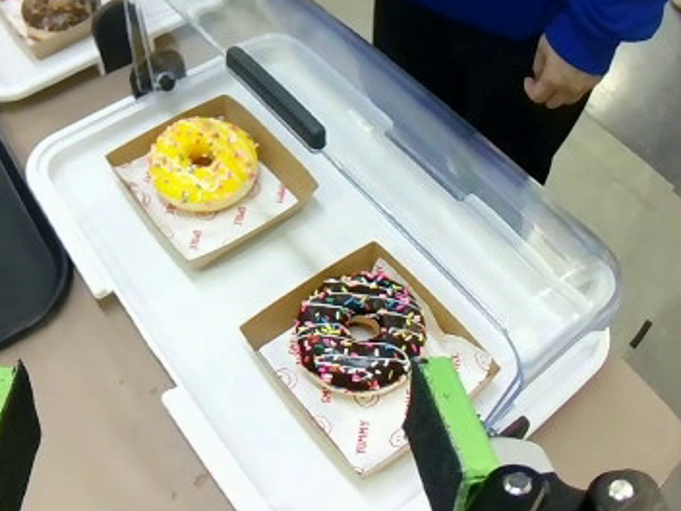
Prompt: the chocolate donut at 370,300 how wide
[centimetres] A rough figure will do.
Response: 9 cm

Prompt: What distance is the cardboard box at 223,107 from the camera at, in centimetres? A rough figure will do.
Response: 65 cm

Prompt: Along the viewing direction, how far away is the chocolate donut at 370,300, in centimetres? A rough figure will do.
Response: 49 cm

